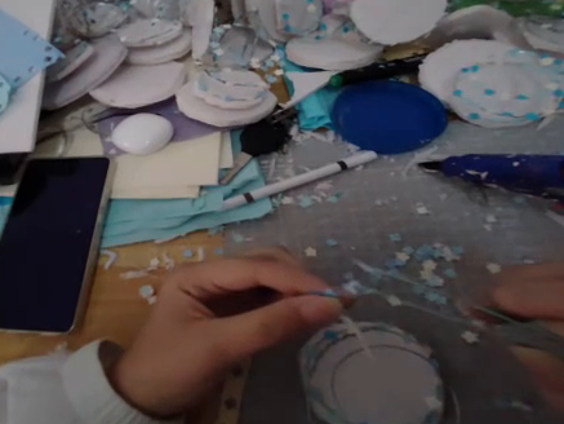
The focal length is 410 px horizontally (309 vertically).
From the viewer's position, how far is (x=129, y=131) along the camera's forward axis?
0.998 feet

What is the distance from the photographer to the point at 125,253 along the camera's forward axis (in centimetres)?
29.3

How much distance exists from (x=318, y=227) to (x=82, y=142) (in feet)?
0.70

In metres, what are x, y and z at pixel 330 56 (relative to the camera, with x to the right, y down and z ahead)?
(0.042, -0.173, 0.332)

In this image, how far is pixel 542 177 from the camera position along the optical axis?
24.2 centimetres

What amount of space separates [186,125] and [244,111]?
55 millimetres

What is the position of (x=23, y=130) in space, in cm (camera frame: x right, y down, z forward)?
(-19.1, -7.7, 26.9)

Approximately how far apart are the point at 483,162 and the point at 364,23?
0.528 ft

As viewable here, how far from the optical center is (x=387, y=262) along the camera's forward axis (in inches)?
11.25

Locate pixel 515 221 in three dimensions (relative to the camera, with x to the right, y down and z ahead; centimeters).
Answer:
(14.5, 0.4, 29.6)

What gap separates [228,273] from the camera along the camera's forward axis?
0.20m

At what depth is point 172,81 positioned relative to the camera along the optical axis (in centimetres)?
32.7

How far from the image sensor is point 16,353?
0.27 meters

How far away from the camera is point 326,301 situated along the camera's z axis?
0.612 ft

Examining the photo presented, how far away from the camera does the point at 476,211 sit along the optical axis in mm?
298
